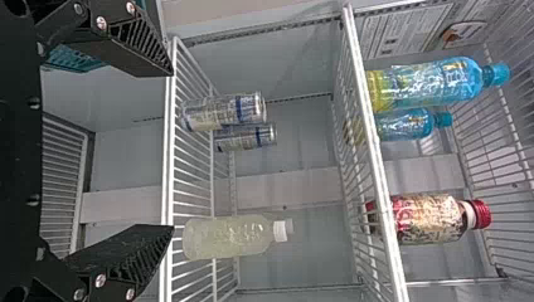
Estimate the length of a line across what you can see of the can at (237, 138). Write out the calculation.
Physical span ≈ 12.9 cm
Edge pixels: (214, 140), (275, 135)
Apparent span = sqrt((275 - 214)^2 + (140 - 135)^2) = 61 px
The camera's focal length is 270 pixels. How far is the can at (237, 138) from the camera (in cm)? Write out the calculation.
Distance = focal length * physical span / apparent span = 270 * 12.9 / 61 = 57.1 cm
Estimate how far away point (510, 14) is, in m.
0.463
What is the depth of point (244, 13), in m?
0.427
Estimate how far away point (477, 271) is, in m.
0.589
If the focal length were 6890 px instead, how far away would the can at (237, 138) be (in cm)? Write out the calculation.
Distance = focal length * physical span / apparent span = 6890 * 12.9 / 61 = 1457.1 cm
